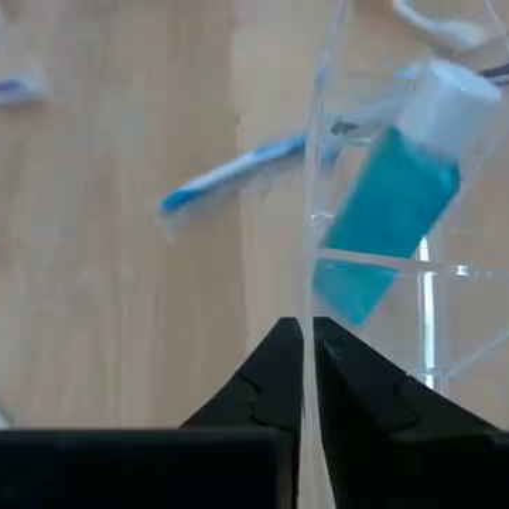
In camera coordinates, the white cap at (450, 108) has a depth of 12.9 cm.
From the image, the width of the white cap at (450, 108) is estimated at 2.2 cm.
